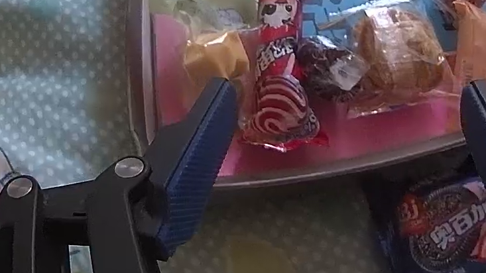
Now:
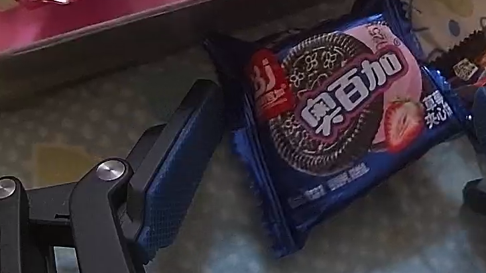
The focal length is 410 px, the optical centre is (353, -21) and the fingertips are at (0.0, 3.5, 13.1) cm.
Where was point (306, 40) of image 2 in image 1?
[439, 189]
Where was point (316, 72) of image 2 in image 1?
[443, 210]
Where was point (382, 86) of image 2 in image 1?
[481, 220]
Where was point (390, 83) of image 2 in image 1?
out of view
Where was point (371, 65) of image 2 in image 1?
[477, 207]
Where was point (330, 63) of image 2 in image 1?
[452, 205]
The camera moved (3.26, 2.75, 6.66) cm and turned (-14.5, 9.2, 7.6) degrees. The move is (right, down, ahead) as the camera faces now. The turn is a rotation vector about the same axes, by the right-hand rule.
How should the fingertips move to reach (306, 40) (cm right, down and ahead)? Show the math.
Match in image 1: (439, 189)
Lens distortion: too large to triangulate
Depth by eye ≈ 11.6 cm
Right of the camera = (x − centre x) × depth ÷ focal length = (306 − 353) × 11.6 ÷ 410 = -1.3 cm
Down from the camera = (y − centre y) × depth ÷ focal length = (40 − (-21)) × 11.6 ÷ 410 = 1.7 cm
From the fingertips = (right, down, depth) − fingertips = (-1.3, 1.7, 11.6) − (0.0, 3.5, 13.1) = (-1.3, -1.8, -1.5) cm
Between the fingers? no
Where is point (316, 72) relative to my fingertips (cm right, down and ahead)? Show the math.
Match in image 1: (443, 210)
Lens distortion: too large to triangulate
Depth by eye ≈ 11.3 cm
Right of the camera = (x − centre x) × depth ÷ focal length = (316 − 353) × 11.3 ÷ 410 = -1.0 cm
Down from the camera = (y − centre y) × depth ÷ focal length = (72 − (-21)) × 11.3 ÷ 410 = 2.6 cm
From the fingertips = (right, down, depth) − fingertips = (-1.0, 2.6, 11.3) − (0.0, 3.5, 13.1) = (-1.0, -0.9, -1.8) cm
Between the fingers? maybe
